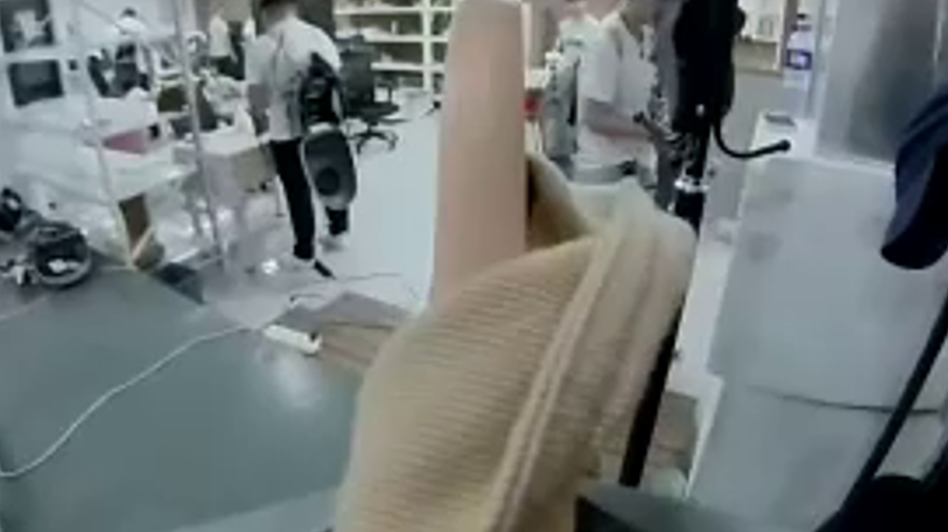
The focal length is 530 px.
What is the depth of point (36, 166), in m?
2.977
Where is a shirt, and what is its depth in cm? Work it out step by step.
Location: (285, 50)
Edge pixels: (266, 107), (314, 25)
Size in the image = √((314 - 266)² + (107 - 25)²) = 95 px
True size ≈ 52.6 cm
Depth = focal length · true size / size in the image = 530 · 52.6 / 95 = 293.5 cm
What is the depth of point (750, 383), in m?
1.035
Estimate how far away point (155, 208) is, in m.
3.116
